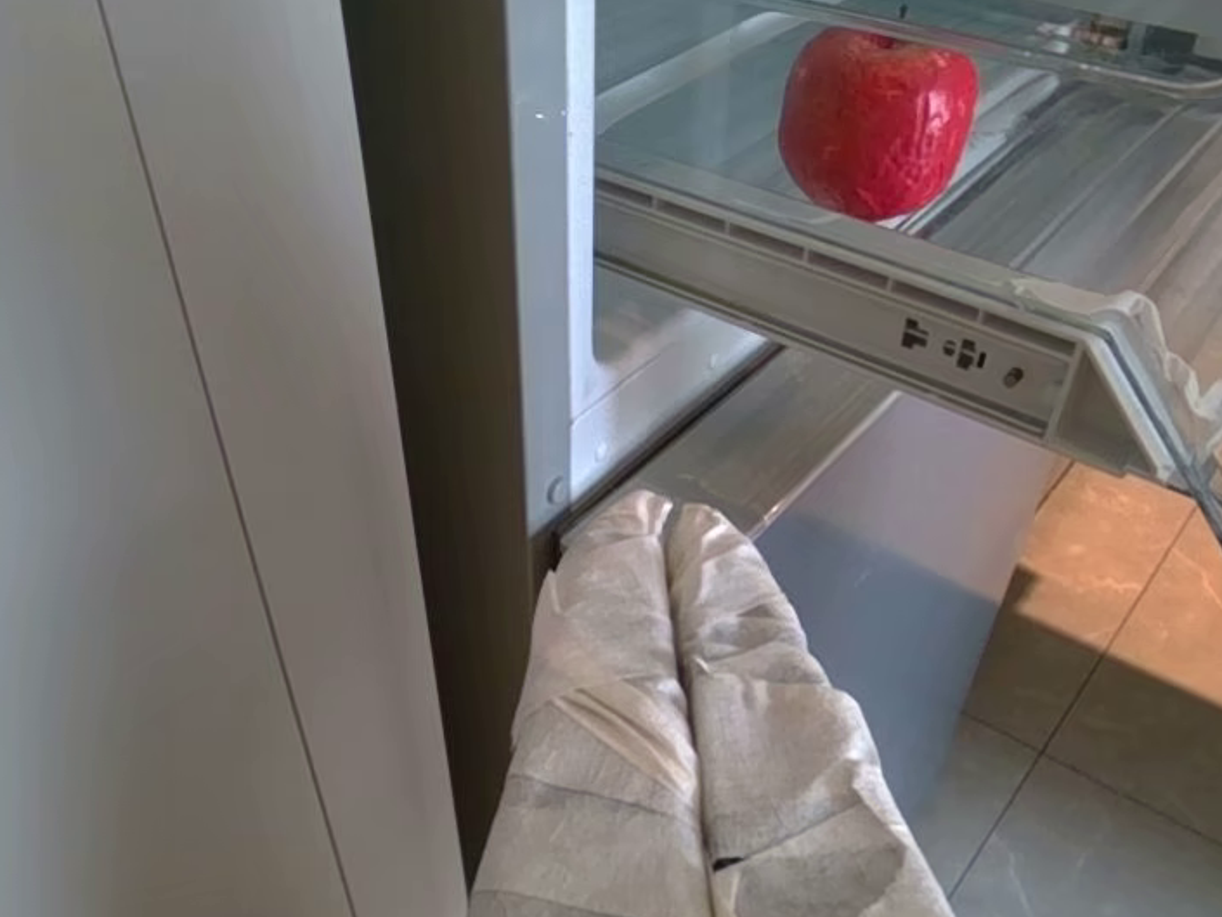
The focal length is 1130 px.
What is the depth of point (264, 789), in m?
0.368
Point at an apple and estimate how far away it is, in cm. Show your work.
Pixel: (883, 92)
Opposite edges: (783, 106), (962, 147)
Span in pixels = √((962 - 783)² + (147 - 106)²) = 184 px
Real span ≈ 7.3 cm
Distance from the camera = focal length · real span / span in pixels = 1130 · 7.3 / 184 = 44.8 cm
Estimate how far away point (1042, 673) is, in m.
1.382
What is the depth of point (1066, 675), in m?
1.381
